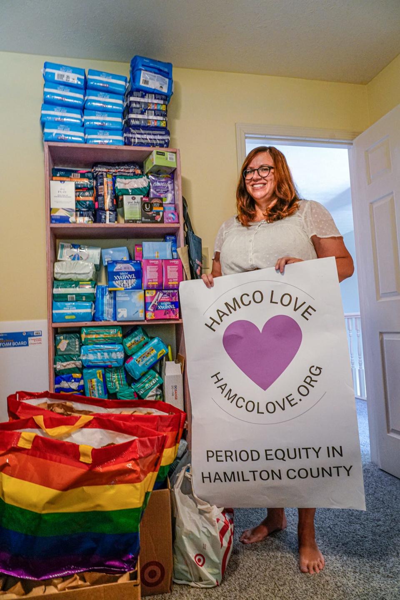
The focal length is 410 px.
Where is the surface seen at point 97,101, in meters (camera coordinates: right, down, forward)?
(-0.56, -1.10, 2.27)

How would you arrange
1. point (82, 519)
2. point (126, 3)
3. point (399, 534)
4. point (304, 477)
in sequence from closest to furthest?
point (82, 519) < point (304, 477) < point (399, 534) < point (126, 3)

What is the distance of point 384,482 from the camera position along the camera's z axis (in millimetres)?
2289

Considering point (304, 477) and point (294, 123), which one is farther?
point (294, 123)

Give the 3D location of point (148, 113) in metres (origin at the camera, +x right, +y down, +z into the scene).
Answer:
(-0.29, -1.05, 2.32)

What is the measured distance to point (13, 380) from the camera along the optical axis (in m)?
2.27

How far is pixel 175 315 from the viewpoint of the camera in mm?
2248

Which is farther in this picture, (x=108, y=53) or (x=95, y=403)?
(x=108, y=53)

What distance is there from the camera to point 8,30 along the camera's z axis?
226cm

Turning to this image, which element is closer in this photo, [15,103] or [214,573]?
[214,573]

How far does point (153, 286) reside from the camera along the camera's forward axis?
2238 mm

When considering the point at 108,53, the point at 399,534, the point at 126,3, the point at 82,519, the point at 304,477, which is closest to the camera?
the point at 82,519

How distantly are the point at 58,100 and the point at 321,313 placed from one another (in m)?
1.86

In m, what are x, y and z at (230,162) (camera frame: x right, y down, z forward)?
(0.20, -0.90, 2.70)

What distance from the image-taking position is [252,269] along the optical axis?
157 centimetres

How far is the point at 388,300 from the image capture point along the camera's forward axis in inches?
97.0

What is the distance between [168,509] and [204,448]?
0.89 ft

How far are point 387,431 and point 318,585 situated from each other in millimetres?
1367

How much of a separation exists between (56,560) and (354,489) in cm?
83

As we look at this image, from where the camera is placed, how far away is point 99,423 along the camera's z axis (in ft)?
3.91

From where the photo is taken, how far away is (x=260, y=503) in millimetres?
1233

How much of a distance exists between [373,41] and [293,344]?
222 cm

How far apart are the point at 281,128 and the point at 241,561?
250cm
